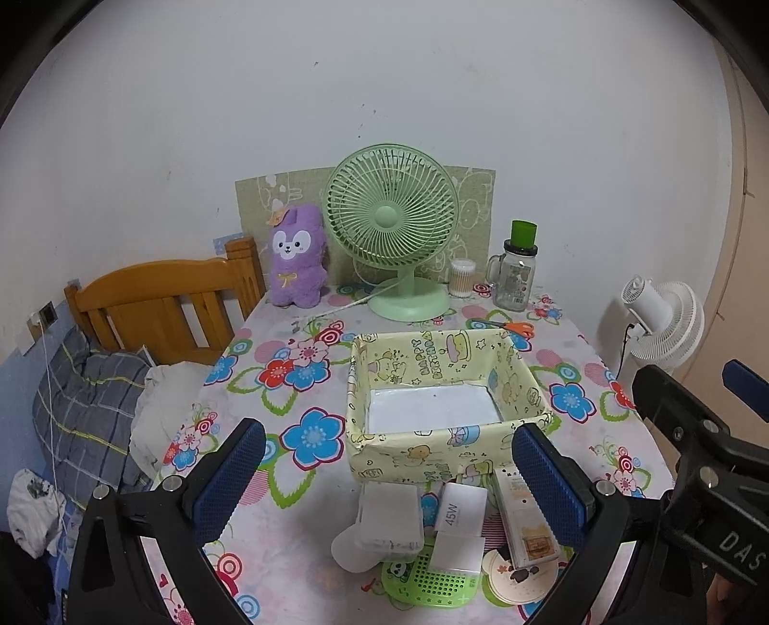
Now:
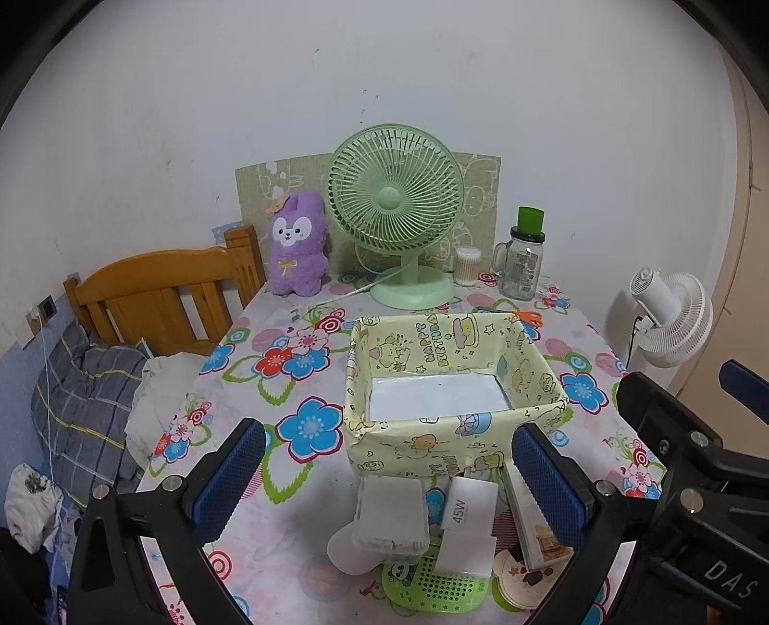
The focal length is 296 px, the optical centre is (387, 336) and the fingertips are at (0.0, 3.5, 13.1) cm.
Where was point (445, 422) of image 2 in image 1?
[438, 434]
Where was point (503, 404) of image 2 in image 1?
[494, 415]
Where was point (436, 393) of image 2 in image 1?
[431, 404]
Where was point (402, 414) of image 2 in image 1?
[399, 427]
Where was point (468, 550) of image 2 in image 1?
[460, 550]
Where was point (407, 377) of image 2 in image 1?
[404, 389]
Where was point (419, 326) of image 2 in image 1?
[414, 342]
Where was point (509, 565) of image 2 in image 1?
[498, 564]
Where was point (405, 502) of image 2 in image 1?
[402, 506]
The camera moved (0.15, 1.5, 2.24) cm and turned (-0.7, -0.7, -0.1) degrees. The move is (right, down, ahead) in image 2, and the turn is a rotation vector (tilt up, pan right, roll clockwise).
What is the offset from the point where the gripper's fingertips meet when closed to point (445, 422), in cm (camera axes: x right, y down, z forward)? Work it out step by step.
Match in image 1: (438, 434)
Lens distortion: small
With the camera's turn undone = (438, 434) rotated by (0.7, 0.7, 0.1) degrees = (441, 430)
Disparity in y = 430 - 422 = 8 px, too small to triangulate
Depth by eye ≈ 21.5 cm
Right of the camera ≈ 4.4 cm
Down from the camera ≈ 6.5 cm
From the fingertips = (right, down, depth) - fingertips = (4.4, 6.5, 21.5) - (0.0, 3.5, 13.1) = (4.4, 3.0, 8.4) cm
Between the fingers? no
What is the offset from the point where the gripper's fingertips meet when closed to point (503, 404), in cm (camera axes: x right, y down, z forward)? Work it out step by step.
Match in image 1: (494, 415)
Lens distortion: small
With the camera's turn undone = (494, 415) rotated by (0.7, 0.7, 0.1) degrees = (498, 412)
Disparity in y = 412 - 404 = 8 px, too small to triangulate
Depth by eye ≈ 34.2 cm
Right of the camera ≈ 14.5 cm
Down from the camera ≈ 8.5 cm
From the fingertips = (right, down, depth) - fingertips = (14.5, 8.5, 34.2) - (0.0, 3.5, 13.1) = (14.5, 5.0, 21.1) cm
Between the fingers? no
